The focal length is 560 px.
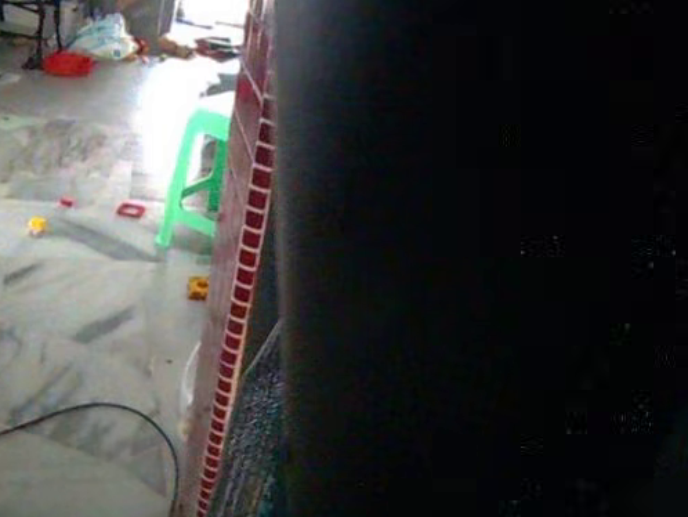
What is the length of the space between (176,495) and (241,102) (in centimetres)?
69.4

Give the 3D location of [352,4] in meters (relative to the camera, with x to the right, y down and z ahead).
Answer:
(0.001, -0.024, 0.053)

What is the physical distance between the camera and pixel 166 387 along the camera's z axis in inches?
43.49

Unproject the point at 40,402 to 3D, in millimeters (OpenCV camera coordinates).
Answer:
(-540, 256, 1021)

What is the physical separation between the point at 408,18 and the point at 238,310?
1.442 feet

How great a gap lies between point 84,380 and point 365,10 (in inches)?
45.87

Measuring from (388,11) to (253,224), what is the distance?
39.4 cm

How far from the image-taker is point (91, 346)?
1.16 m

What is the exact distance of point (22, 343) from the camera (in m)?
1.12

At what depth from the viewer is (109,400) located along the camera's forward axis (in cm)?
105.3

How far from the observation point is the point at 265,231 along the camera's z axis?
1.457 ft

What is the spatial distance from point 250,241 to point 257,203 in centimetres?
3.2

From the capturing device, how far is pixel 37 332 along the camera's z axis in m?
1.16

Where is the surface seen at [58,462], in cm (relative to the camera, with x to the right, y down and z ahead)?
(-46.3, 33.0, 93.5)

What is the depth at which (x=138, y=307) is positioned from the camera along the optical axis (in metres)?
1.28

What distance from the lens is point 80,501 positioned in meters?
0.89

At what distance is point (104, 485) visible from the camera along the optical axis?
91.9 centimetres
